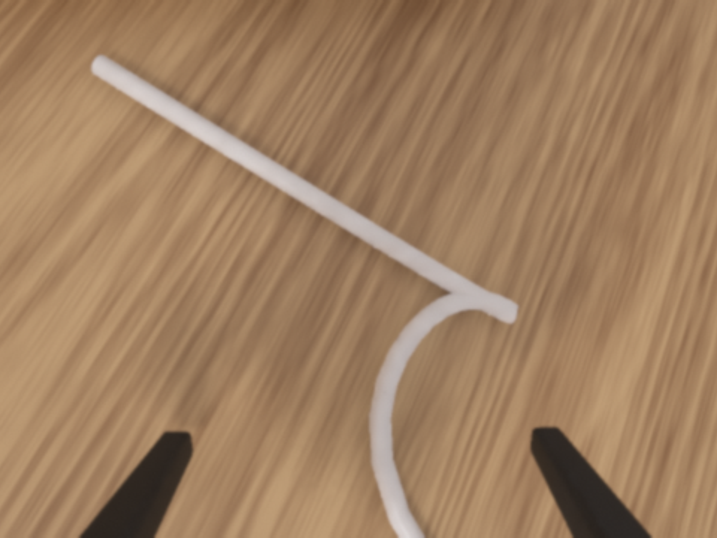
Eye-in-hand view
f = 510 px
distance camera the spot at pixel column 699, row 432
17.0cm
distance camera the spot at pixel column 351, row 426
14.7cm
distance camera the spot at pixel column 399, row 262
16.1cm
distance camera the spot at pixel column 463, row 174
17.2cm
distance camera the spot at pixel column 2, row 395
13.0cm
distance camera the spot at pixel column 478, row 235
16.8cm
